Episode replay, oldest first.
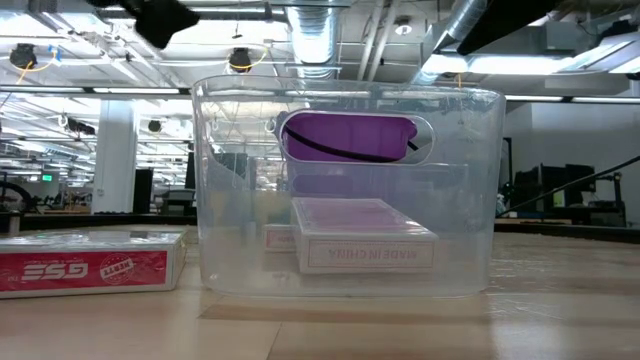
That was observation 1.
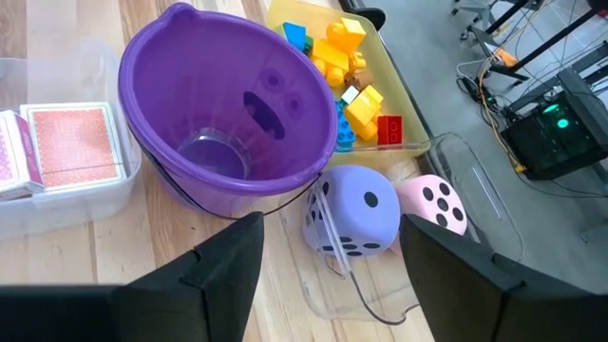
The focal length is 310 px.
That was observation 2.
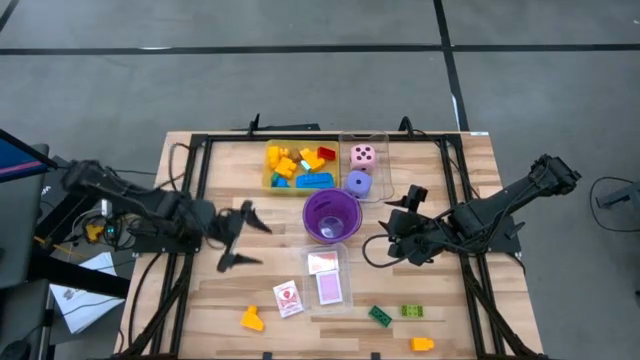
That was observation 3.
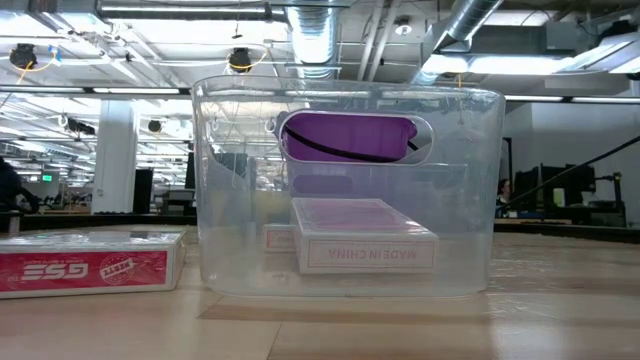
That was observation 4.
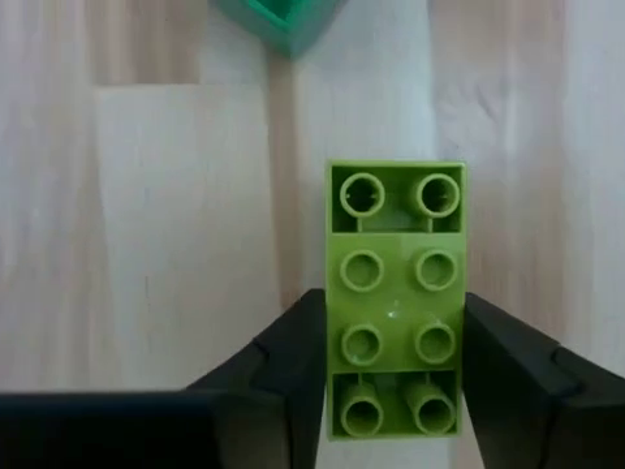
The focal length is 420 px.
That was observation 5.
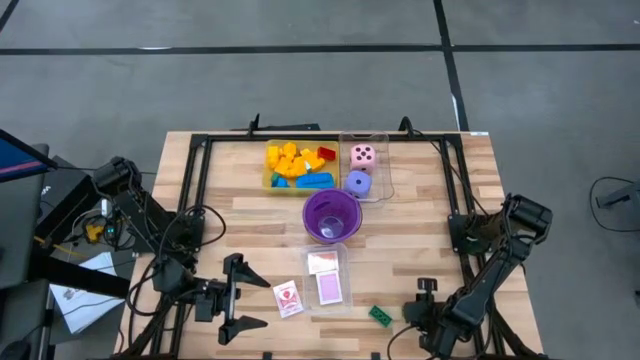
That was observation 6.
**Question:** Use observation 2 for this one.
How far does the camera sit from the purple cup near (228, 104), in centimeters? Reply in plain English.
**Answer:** The z-distance from the camera to the purple cup near (228, 104) is 33.7 cm.

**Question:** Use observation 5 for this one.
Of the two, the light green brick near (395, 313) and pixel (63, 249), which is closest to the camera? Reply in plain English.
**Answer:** Of the light green brick near (395, 313) and pixel (63, 249), the shallower in depth is the light green brick near (395, 313).

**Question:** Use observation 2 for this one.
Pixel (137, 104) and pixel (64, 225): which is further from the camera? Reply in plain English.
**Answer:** Depth comparison of pixel (137, 104) and pixel (64, 225): the farther is pixel (64, 225).

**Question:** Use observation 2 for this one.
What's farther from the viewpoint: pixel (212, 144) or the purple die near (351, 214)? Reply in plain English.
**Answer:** Out of pixel (212, 144) and the purple die near (351, 214), the one further from the camera is pixel (212, 144).

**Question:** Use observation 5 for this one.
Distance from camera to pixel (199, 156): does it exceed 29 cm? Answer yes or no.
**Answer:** No.

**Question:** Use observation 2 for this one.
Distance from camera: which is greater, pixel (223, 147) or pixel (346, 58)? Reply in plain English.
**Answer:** As for pixel (223, 147) and pixel (346, 58), the farther away is pixel (346, 58).

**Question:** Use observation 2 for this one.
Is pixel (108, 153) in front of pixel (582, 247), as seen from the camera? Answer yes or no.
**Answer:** Yes.

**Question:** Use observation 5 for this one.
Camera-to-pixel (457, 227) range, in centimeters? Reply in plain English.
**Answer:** The camera is separated from pixel (457, 227) by 9.3 cm.

